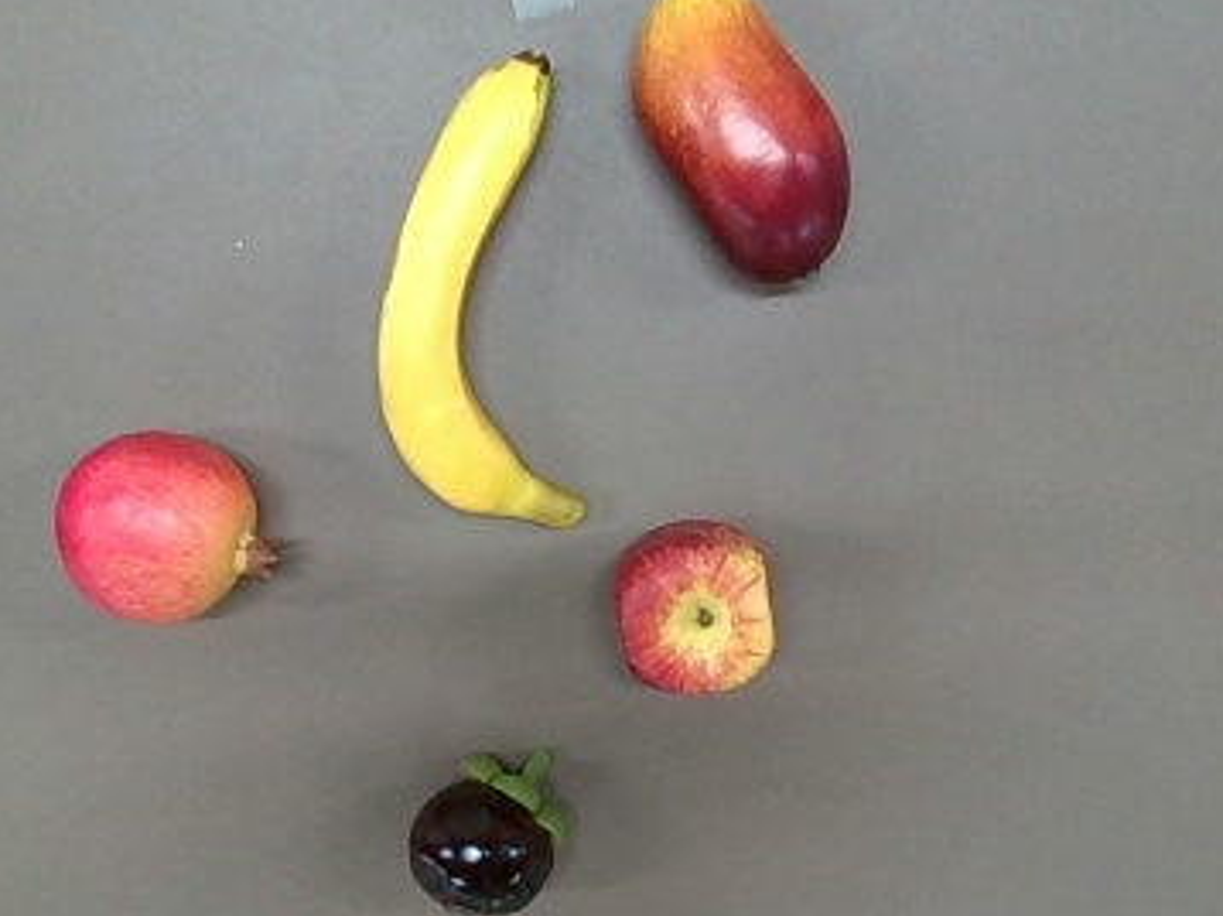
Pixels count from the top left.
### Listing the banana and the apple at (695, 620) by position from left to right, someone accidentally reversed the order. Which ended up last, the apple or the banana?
the banana

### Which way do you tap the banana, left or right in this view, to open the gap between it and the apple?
left

